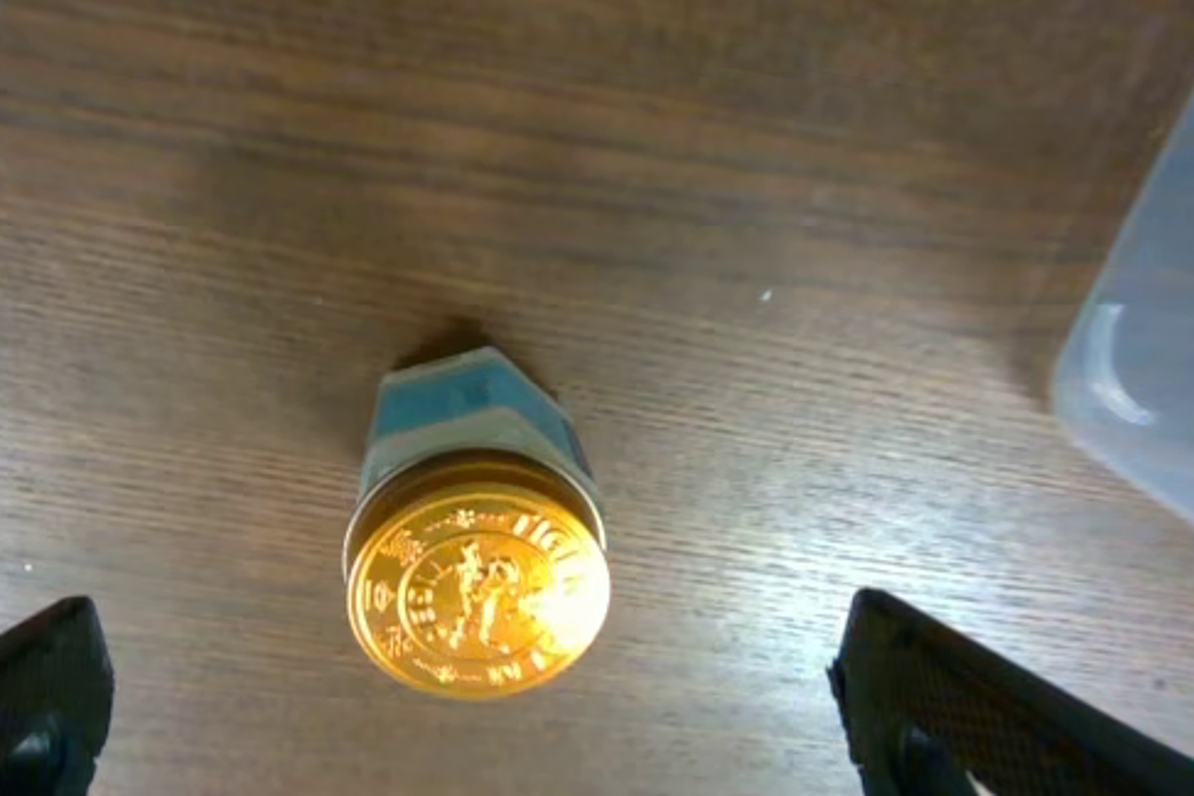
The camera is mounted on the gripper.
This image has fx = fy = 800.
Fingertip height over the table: 2.8in
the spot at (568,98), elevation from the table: 0.0in
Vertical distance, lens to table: 5.9in
